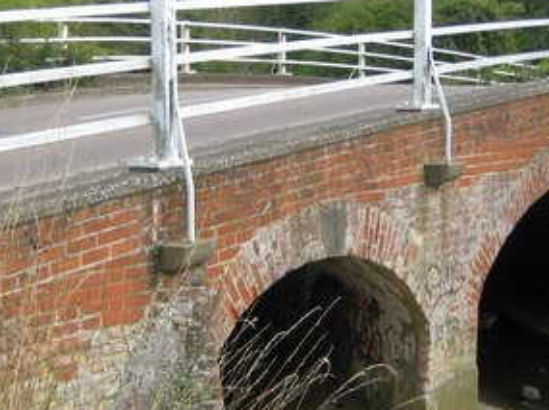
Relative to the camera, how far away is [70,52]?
11.5 m

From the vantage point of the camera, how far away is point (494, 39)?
880 inches

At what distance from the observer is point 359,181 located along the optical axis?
25.5 ft

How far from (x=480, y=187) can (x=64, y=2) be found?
16.7 m

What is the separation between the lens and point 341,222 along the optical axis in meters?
7.59

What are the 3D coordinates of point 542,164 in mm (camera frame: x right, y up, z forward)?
(2572, 389, 10297)

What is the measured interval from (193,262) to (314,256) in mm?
1664

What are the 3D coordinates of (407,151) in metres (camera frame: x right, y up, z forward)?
(1.02, 0.41, 8.27)

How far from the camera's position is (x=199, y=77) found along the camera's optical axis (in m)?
18.0

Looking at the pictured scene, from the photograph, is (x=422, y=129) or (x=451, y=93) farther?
(x=451, y=93)

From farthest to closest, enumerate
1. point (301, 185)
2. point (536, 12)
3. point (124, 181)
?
point (536, 12), point (301, 185), point (124, 181)

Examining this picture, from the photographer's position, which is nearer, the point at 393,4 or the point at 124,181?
the point at 124,181

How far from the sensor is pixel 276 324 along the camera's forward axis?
10.5m

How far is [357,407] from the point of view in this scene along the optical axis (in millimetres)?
10041

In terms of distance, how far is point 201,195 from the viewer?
20.3ft

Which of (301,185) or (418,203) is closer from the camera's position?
(301,185)

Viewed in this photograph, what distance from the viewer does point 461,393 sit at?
9.43 metres

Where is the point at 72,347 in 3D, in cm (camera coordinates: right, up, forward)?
(-99, -70, 534)

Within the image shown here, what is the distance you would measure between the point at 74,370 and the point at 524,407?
22.5 feet

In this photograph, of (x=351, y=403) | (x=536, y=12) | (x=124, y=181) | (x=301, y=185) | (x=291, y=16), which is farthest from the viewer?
(x=291, y=16)

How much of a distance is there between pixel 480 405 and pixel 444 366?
1.99 m

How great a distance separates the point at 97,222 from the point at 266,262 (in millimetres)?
1676

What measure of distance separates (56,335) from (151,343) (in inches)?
25.9
